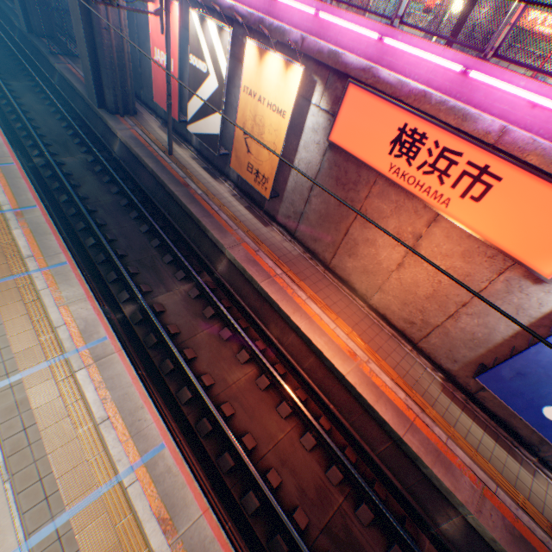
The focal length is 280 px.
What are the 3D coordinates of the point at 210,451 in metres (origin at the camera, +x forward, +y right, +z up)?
(6.98, -1.67, -4.44)

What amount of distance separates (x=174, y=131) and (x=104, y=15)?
207 inches

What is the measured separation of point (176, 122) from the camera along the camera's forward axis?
49.7 ft

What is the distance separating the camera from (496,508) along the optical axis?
6590 millimetres

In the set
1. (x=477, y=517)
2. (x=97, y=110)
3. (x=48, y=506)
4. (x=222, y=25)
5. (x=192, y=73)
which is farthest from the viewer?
(x=97, y=110)

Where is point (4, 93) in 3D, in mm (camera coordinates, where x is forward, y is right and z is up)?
(16547, -16262, 10936)

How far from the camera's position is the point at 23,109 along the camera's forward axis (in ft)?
50.9

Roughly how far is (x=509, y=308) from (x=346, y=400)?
4.88m

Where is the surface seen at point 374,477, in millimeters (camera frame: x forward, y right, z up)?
(7508, 2686, -5478)

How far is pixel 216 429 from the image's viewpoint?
735 cm

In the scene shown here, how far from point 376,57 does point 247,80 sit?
4331 mm

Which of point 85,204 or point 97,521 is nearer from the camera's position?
point 97,521

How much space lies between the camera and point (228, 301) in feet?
33.7

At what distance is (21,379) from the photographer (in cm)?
596

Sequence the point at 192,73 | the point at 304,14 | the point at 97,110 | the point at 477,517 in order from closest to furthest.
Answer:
the point at 477,517 < the point at 304,14 < the point at 192,73 < the point at 97,110

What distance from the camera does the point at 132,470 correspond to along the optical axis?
17.7 ft

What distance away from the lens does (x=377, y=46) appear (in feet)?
23.5

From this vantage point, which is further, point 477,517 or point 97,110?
point 97,110

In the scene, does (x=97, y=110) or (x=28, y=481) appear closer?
(x=28, y=481)

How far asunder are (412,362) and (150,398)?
773 centimetres

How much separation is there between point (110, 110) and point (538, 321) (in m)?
20.5

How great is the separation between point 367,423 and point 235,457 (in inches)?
149

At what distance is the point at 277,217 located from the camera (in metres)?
11.9
